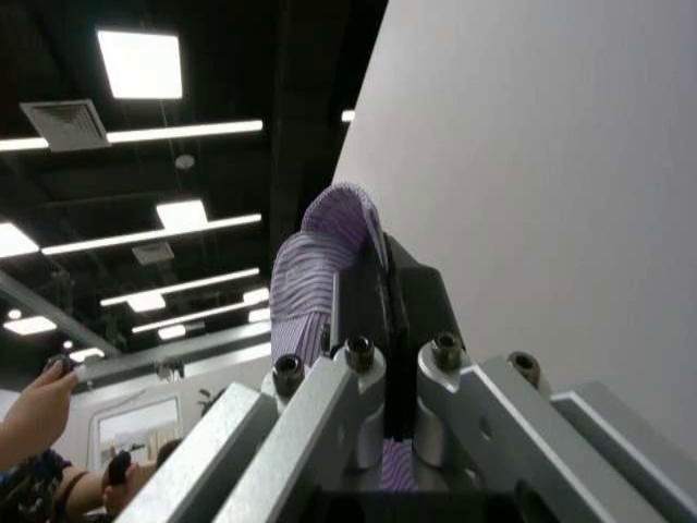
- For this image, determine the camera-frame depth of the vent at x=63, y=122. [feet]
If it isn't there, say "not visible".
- around 10.1 feet
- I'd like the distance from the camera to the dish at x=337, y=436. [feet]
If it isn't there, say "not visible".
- not visible
